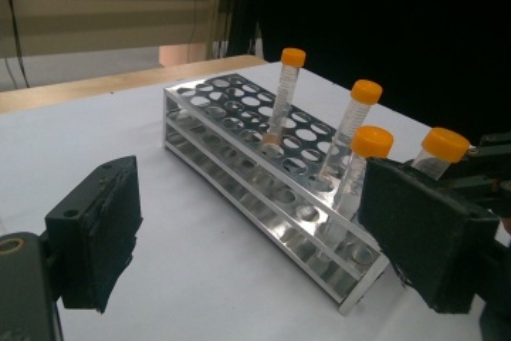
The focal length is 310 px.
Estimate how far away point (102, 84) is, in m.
0.50
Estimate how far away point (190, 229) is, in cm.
26.5
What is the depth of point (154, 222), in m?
0.27
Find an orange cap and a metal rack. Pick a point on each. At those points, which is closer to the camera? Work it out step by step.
Orange cap: at (444, 144), depth: about 16.7 cm
Metal rack: at (219, 107), depth: about 29.2 cm
Compare the depths: 16.7 < 29.2
Closer: orange cap
